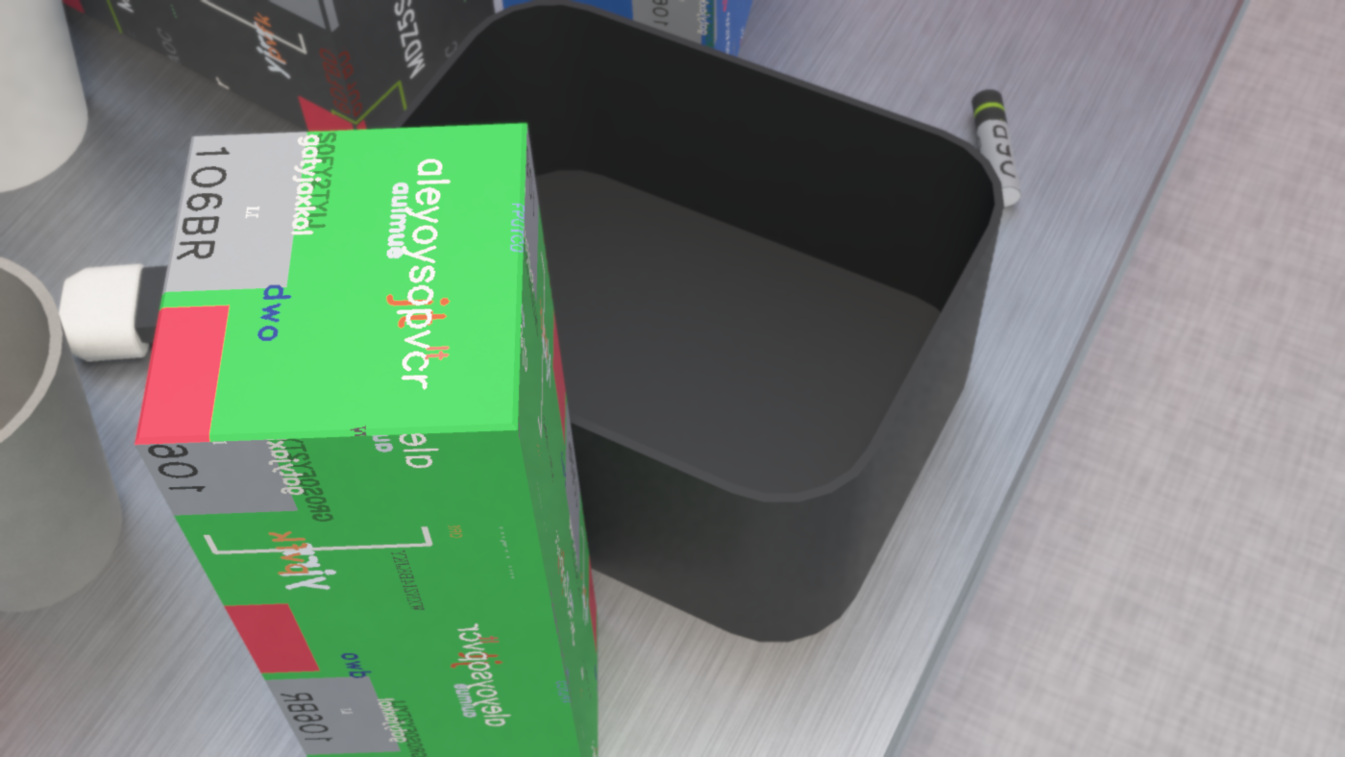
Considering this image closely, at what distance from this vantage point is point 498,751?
37.0cm

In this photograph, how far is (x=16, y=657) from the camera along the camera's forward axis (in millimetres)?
461

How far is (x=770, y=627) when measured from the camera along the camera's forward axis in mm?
450

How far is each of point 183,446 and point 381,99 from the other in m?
0.31

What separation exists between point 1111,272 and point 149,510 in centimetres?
30.6

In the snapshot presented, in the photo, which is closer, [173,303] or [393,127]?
[173,303]

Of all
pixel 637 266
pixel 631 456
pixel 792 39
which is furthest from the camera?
pixel 792 39

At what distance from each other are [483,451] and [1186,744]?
1.21m

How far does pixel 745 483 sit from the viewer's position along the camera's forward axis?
483 mm

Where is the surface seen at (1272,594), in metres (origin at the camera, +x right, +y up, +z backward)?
(0.517, -0.186, -1.423)

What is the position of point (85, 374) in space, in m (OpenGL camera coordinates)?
(-0.183, 0.001, -0.516)

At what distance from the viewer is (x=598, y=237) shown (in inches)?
21.16

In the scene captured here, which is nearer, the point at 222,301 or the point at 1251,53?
the point at 222,301

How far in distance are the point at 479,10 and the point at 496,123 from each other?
0.251ft

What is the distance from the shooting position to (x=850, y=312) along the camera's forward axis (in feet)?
1.70

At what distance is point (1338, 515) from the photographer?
57.66 inches

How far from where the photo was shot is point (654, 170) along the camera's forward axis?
1.759 ft
